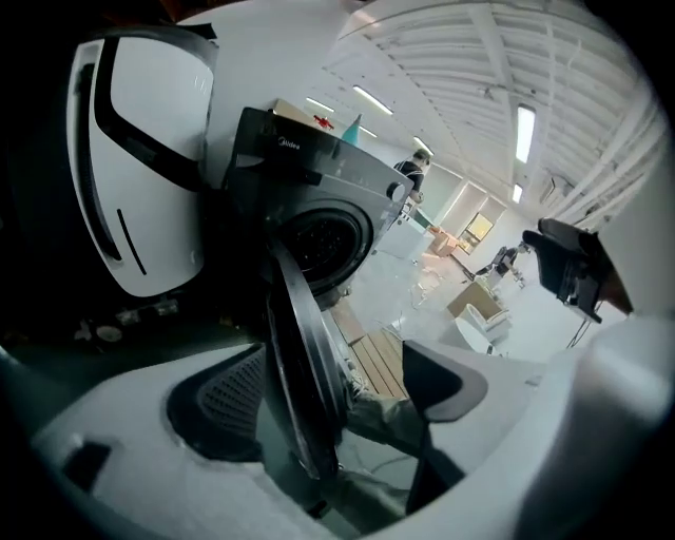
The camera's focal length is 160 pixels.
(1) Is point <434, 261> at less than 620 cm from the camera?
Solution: Yes.
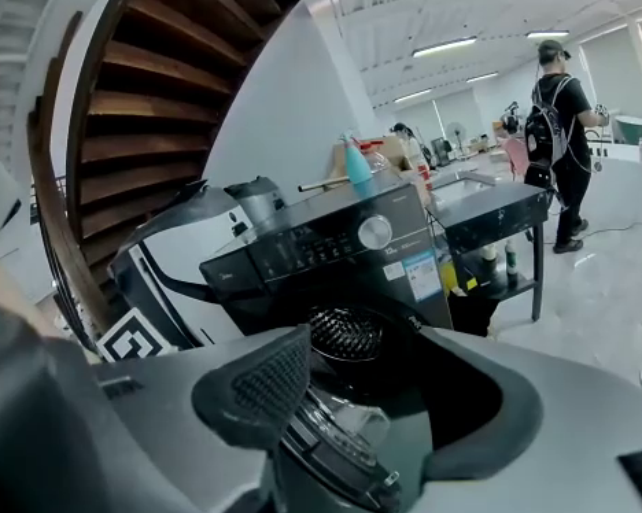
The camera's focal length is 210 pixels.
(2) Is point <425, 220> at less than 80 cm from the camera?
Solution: Yes.
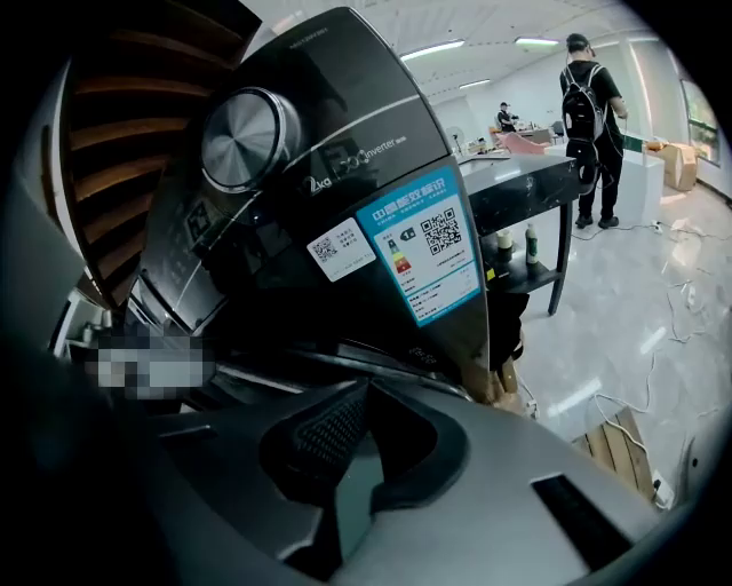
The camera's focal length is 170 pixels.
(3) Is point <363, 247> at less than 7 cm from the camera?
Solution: No.
